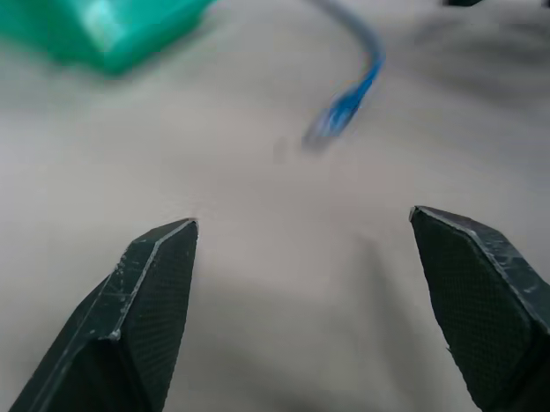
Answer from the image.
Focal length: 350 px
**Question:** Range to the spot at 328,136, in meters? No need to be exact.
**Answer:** 0.15 meters

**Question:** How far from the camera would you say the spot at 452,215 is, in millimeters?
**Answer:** 88 millimeters

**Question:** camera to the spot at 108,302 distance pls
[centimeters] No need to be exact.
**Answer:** 6 centimeters

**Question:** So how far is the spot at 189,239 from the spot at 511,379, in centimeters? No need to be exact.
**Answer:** 8 centimeters

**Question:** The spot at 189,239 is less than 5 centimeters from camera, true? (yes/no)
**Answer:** no

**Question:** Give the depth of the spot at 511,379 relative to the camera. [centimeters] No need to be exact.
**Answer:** 6 centimeters

